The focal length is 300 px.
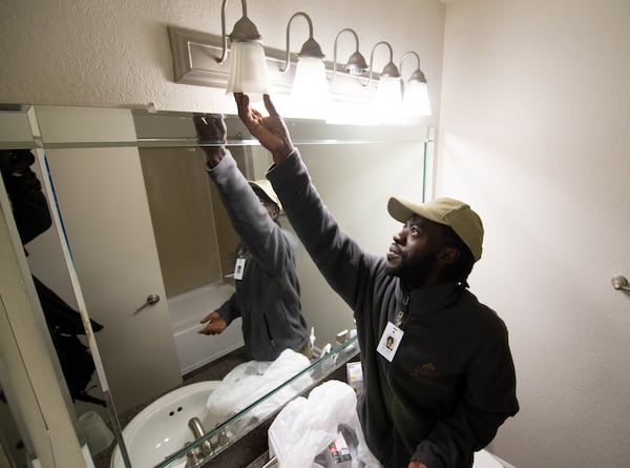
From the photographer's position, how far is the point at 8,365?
0.44m

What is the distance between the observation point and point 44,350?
49 centimetres

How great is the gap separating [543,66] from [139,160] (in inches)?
52.1

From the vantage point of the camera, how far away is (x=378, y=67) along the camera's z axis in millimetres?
1052

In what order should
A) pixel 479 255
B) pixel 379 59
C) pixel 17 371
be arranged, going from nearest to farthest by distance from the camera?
1. pixel 17 371
2. pixel 479 255
3. pixel 379 59

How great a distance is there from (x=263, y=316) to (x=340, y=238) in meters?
0.34

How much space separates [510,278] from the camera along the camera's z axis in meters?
1.30

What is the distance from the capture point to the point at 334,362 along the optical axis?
3.54 feet

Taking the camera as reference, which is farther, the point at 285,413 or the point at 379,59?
the point at 379,59

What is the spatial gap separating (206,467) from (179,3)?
1066mm

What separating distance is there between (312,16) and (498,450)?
80.1 inches

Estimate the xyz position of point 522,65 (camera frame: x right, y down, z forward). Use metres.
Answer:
(0.76, -0.62, 1.10)

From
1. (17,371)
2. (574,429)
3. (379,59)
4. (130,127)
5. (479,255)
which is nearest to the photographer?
(17,371)

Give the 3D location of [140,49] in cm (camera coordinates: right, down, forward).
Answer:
(-33, -35, 58)

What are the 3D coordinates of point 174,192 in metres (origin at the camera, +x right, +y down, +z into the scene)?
(-0.31, -0.09, 0.67)

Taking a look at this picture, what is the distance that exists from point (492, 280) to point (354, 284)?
884 mm

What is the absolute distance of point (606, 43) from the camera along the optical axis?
941mm

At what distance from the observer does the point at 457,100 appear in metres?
1.29

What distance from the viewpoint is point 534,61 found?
1075 mm

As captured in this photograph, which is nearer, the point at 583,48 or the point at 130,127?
the point at 130,127

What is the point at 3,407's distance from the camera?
1.35 ft

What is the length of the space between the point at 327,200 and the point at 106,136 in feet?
2.29

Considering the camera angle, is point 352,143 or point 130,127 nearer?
point 130,127
